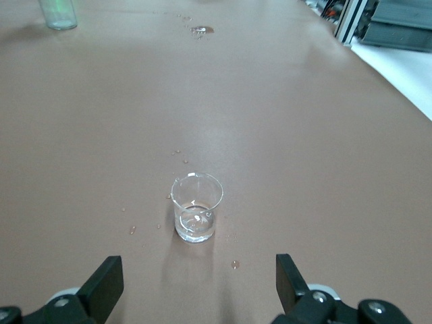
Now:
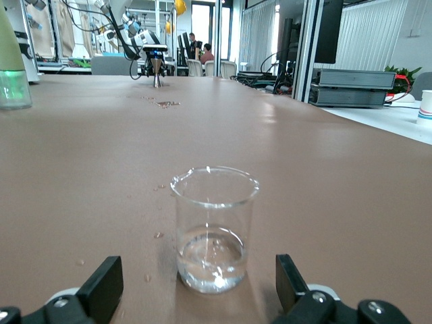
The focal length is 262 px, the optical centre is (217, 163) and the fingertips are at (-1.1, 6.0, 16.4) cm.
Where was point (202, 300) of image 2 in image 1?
[186, 245]
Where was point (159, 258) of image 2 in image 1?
[167, 214]
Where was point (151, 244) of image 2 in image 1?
[163, 203]
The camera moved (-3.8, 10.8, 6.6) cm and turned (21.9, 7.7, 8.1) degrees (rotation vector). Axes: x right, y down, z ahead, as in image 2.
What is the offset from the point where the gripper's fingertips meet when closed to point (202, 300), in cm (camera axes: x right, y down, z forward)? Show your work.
Match in image 1: (186, 245)
Lens distortion: small
Without the rotation = (186, 245) rotated by (-21.9, -7.7, -8.1) degrees = (161, 389)
Shift in y = 389 − 300 = 89 px
Pixels from centre = 389 − 163 = 226 px
Depth = (focal length × move down − pixels from centre × move ahead) ÷ shift = (262 × 10.8 − 226 × 6.6) ÷ 89 = (2829.6 − 1491.6) ÷ 89 = 1338 ÷ 89 = 15.0 cm
Right of the camera = (x − centre x) × depth ÷ focal length = (202 − 217) × 15.0 ÷ 262 = -0.9 cm
Down from the camera = (y − centre y) × depth ÷ focal length = (300 − 163) × 15.0 ÷ 262 = 7.8 cm
From the fingertips = (right, down, depth) − fingertips = (-0.9, 7.8, 15.0) − (-1.1, 6.0, 16.4) = (0.2, 1.8, -1.4) cm
Between the fingers? no
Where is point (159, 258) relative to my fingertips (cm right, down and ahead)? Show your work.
Match in image 1: (167, 214)
Lens distortion: small
Without the rotation = (167, 214) rotated by (-21.9, -7.7, -8.1) degrees = (134, 349)
Shift in y = 349 − 258 = 91 px
Pixels from centre = 349 − 163 = 186 px
Depth = (focal length × move down − pixels from centre × move ahead) ÷ shift = (262 × 10.8 − 186 × 6.6) ÷ 91 = (2829.6 − 1227.6) ÷ 91 = 1602 ÷ 91 = 17.6 cm
Right of the camera = (x − centre x) × depth ÷ focal length = (159 − 217) × 17.6 ÷ 262 = -3.9 cm
Down from the camera = (y − centre y) × depth ÷ focal length = (258 − 163) × 17.6 ÷ 262 = 6.4 cm
From the fingertips = (right, down, depth) − fingertips = (-3.9, 6.4, 17.6) − (-1.1, 6.0, 16.4) = (-2.8, 0.4, 1.2) cm
Between the fingers? maybe
